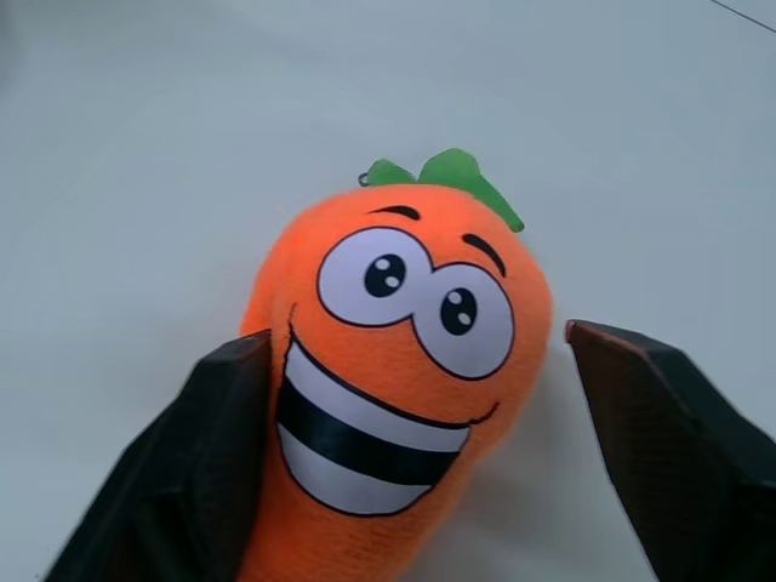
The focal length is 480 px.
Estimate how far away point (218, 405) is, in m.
0.068
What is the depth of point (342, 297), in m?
0.085
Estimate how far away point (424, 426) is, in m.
0.081
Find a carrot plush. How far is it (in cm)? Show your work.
Location: (403, 302)
Edge pixels: (271, 365), (538, 368)
Apparent size = sqrt((538 - 271)**2 + (368 - 365)**2) = 267 px
Real size ~ 5.1 cm
Depth = focal length * real size / apparent size = 480 * 5.1 / 267 = 9.2 cm
